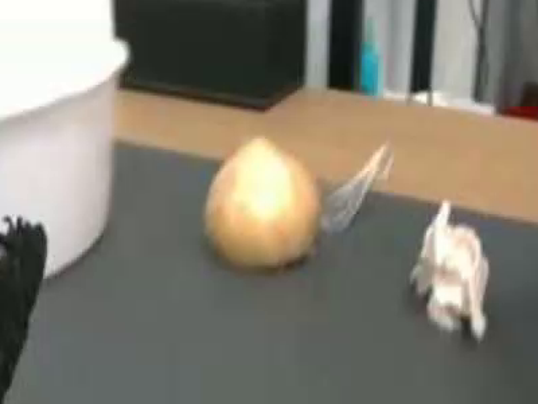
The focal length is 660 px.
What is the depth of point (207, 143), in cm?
65.1
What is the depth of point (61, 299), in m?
0.393
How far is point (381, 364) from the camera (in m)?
0.350
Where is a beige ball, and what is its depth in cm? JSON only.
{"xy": [261, 205], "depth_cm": 41.4}
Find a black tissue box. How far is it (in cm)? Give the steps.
Pixel: (209, 37)
Opposite edges: (114, 33), (306, 46)
Apparent size = √((306 - 114)² + (46 - 33)²) = 192 px
Real size ≈ 23.7 cm
Depth = focal length · real size / apparent size = 660 · 23.7 / 192 = 81.5 cm
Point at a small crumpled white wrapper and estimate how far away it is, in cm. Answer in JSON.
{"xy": [452, 271], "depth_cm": 36.8}
